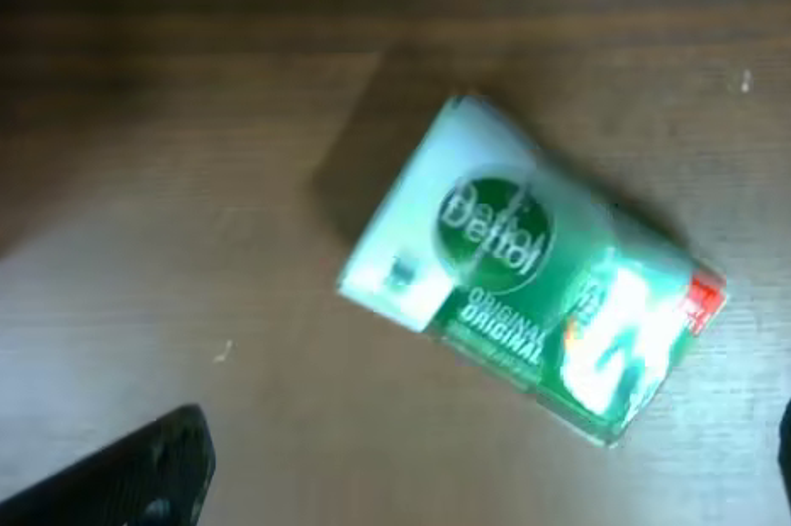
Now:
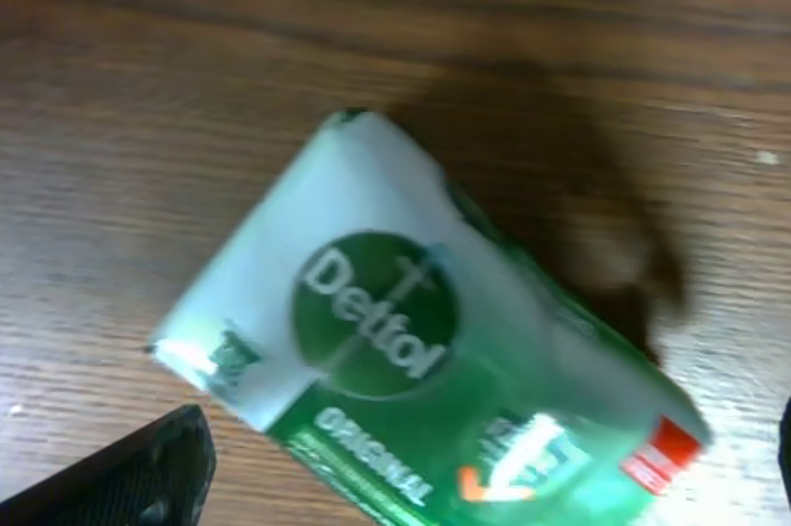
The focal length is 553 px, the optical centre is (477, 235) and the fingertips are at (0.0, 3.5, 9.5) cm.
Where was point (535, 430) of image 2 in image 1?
[609, 297]
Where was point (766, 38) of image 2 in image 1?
out of view
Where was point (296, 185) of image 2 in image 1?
[427, 151]
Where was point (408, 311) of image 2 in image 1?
[513, 229]
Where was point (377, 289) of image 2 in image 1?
[491, 217]
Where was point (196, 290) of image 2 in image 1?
[366, 237]
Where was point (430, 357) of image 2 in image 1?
[531, 258]
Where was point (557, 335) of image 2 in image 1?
[616, 229]
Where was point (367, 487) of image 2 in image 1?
[499, 357]
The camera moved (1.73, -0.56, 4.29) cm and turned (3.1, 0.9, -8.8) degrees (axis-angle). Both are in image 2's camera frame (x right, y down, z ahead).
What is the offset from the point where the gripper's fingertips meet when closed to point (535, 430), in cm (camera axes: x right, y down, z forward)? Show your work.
Match in image 1: (609, 297)
Lens distortion: small
With the camera's turn undone = (609, 297) rotated by (-3.1, -0.9, 8.8) degrees = (588, 346)
Disparity in y = 346 - 430 = -84 px
Pixels from centre = 346 - 235 = 111 px
Depth = (focal length * move down - pixels from centre * move ahead) / disparity = (553 * (-0.56) - 111 * 4.29) / (-84) = (-309.68 - 476.19) / (-84) = -785.87 / (-84) = 9.4 cm
Right of the camera = (x - centre x) * depth / focal length = (535 - 477) * 9.4 / 553 = 1.0 cm
Down from the camera = (y - centre y) * depth / focal length = (430 - 235) * 9.4 / 553 = 3.3 cm
Offset = (right, down, depth) - fingertips = (1.0, 3.3, 9.4) - (0.0, 3.5, 9.5) = (1.0, -0.2, -0.1) cm
If I closed now, would that point be between the fingertips? yes
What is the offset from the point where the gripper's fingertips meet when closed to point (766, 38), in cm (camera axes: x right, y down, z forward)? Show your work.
Match in image 1: out of view, so can't triangulate
Depth ≈ 10.7 cm
Right of the camera = (x - centre x) * depth / focal length = (766 - 477) * 10.7 / 553 = 5.6 cm
Down from the camera = (y - centre y) * depth / focal length = (38 - 235) * 10.7 / 553 = -3.8 cm
Offset = (right, down, depth) - fingertips = (5.6, -3.8, 10.7) - (0.0, 3.5, 9.5) = (5.6, -7.3, 1.2) cm
If I closed now, would that point be between the fingertips? no
